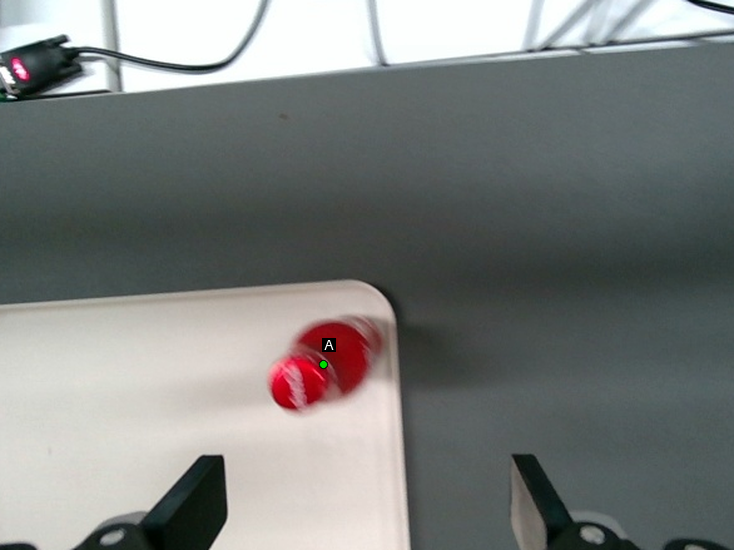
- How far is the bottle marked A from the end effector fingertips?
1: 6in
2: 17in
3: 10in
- 1
